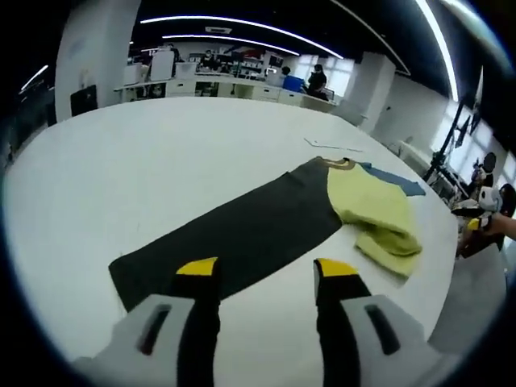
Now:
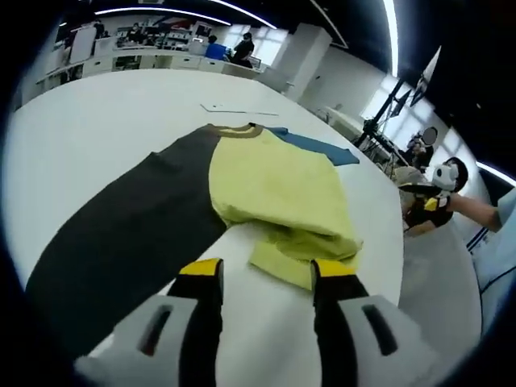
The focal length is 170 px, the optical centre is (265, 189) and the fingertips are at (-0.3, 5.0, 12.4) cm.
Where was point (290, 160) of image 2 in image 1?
[376, 188]
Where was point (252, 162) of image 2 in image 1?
[352, 187]
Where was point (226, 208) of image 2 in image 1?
[343, 211]
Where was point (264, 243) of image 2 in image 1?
[364, 236]
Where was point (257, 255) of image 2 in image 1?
[360, 242]
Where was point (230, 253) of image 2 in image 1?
[343, 239]
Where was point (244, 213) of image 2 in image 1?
[354, 215]
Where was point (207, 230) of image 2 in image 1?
[331, 224]
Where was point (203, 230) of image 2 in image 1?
[328, 225]
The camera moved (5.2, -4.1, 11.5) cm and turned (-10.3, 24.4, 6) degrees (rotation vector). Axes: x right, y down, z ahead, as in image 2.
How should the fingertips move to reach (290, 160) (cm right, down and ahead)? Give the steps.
Same point in image 1: (376, 188)
Lens distortion: too large to triangulate
Depth ≈ 32.6 cm
Right of the camera = (x - centre x) · depth / focal length = (290 - 265) · 32.6 / 170 = 4.8 cm
Down from the camera = (y - centre y) · depth / focal length = (160 - 189) · 32.6 / 170 = -5.6 cm
From the fingertips = (right, down, depth) - fingertips = (4.8, -5.6, 32.6) - (-0.3, 5.0, 12.4) = (5.1, -10.6, 20.2) cm
Is that point where the fingertips would close? no
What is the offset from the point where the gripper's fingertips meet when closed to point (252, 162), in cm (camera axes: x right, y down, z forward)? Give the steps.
Same point in image 1: (352, 187)
Lens distortion: too large to triangulate
Depth ≈ 27.0 cm
Right of the camera = (x - centre x) · depth / focal length = (252 - 265) · 27.0 / 170 = -2.1 cm
Down from the camera = (y - centre y) · depth / focal length = (162 - 189) · 27.0 / 170 = -4.3 cm
From the fingertips = (right, down, depth) - fingertips = (-2.1, -4.3, 27.0) - (-0.3, 5.0, 12.4) = (-1.8, -9.3, 14.6) cm
Is that point where the fingertips would close? no
